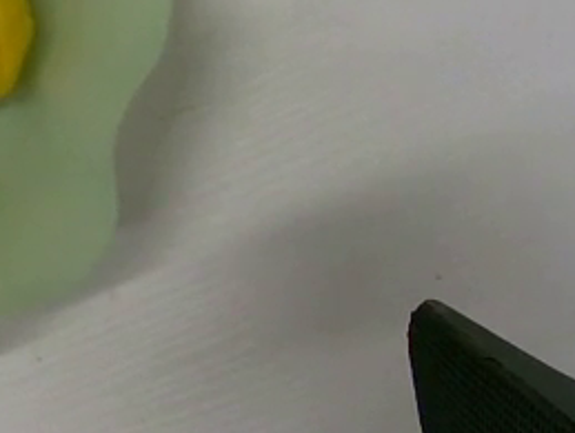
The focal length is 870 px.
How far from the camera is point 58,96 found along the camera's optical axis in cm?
24.9

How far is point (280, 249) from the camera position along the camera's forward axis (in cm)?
30.4

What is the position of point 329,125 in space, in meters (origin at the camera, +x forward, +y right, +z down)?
(0.294, 0.013, -0.030)

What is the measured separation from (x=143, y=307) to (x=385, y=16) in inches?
5.09

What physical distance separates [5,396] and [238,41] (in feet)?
0.51

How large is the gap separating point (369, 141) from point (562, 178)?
0.07 meters

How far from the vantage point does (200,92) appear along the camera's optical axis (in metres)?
0.29

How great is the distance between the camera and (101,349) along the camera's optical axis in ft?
1.02

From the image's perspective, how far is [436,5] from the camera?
0.937ft

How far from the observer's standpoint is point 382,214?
30.2cm

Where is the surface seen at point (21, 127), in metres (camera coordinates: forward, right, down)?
(0.276, -0.087, -0.029)

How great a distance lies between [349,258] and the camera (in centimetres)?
30.5

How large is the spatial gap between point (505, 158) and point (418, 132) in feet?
0.10

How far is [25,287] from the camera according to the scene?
0.24 meters

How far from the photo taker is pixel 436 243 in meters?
0.30

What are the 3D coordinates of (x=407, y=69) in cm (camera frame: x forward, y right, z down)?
(29.0, 3.8, -4.8)

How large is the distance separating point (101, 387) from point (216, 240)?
7.1 centimetres

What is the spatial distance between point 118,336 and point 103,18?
0.12 m
